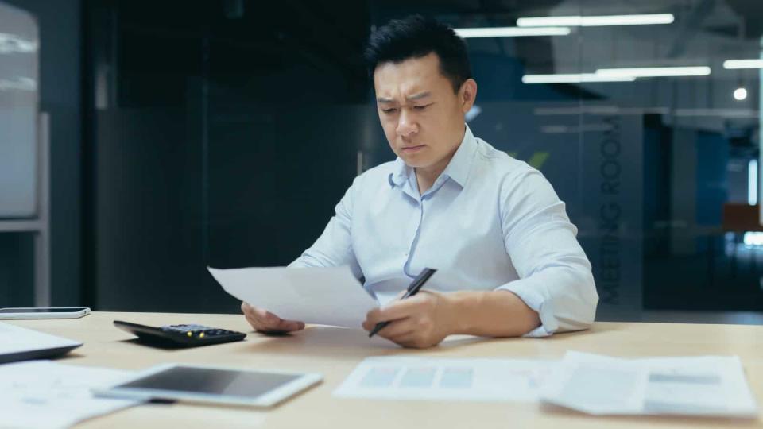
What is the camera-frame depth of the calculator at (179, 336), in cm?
141.7
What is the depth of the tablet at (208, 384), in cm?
102.5
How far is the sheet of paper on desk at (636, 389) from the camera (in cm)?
99.3
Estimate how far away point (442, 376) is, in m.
1.084
